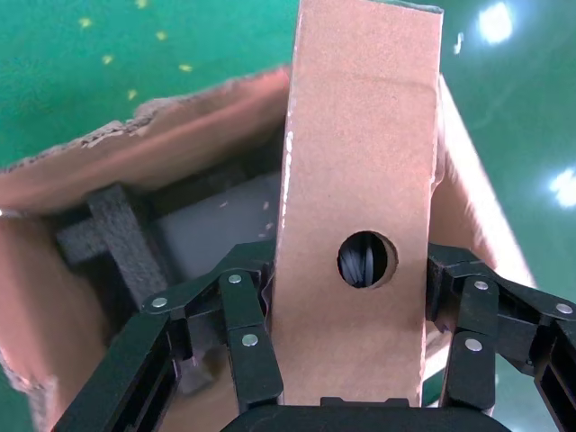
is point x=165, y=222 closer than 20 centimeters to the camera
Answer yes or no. No
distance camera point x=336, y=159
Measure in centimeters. 12.8 centimeters
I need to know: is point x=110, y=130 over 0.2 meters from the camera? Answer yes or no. Yes
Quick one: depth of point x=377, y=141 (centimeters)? 12.9 centimeters
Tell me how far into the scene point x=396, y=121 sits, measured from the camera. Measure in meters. 0.129 meters
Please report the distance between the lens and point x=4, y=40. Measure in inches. 20.4 inches
